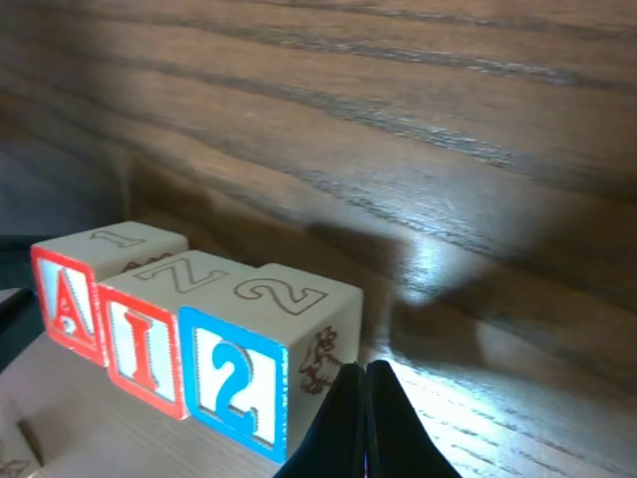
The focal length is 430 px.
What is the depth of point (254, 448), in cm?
9.0
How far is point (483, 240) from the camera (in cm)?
8.7
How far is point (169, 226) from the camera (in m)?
0.134
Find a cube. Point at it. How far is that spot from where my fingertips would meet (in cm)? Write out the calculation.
Where the fingertips would meet: at (358, 395), depth ≈ 9.5 cm
Cube: at (78, 259), depth ≈ 11.0 cm
Ahead = object depth - fingertip depth = 11.0 - 9.5 = 1.5 cm
Right of the fingertips ≈ -7.2 cm
Down from the fingertips ≈ -2.9 cm
Straight-line distance = √(ahead² + right² + down²) = √(1.5² + (-7.2)² + (-2.9)²) = 7.9 cm
